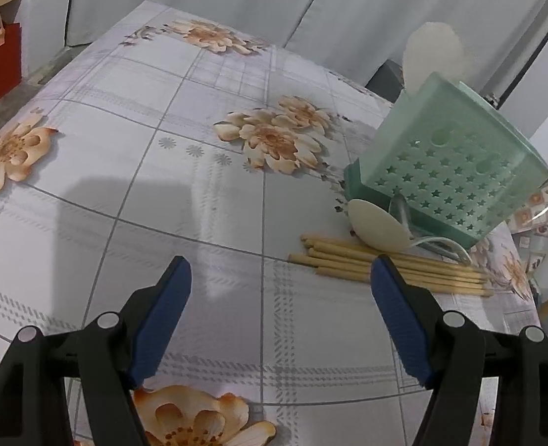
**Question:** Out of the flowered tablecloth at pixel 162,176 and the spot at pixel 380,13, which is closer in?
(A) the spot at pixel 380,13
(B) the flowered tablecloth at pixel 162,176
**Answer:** (B)

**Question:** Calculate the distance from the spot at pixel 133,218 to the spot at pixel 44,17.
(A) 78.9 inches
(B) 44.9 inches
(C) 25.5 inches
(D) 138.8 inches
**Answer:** (B)

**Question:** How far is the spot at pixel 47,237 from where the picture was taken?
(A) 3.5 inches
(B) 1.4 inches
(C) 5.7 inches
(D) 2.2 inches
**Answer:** (C)

